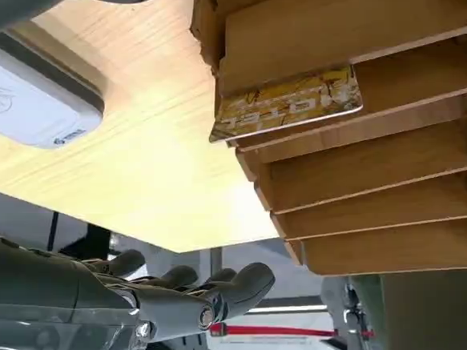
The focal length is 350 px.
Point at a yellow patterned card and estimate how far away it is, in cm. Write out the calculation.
Location: (286, 103)
Endpoints: (216, 118), (359, 86)
Size in the image = sqrt((359 - 216)**2 + (118 - 86)**2) = 147 px
Physical size ~ 5.4 cm
Distance = focal length * physical size / size in the image = 350 * 5.4 / 147 = 12.9 cm
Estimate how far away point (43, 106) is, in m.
0.253
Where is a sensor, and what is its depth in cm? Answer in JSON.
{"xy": [18, 100], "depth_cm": 24.7}
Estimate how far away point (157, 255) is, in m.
1.592
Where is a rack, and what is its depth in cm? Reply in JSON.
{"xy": [391, 163], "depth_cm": 17.5}
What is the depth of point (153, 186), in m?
0.439
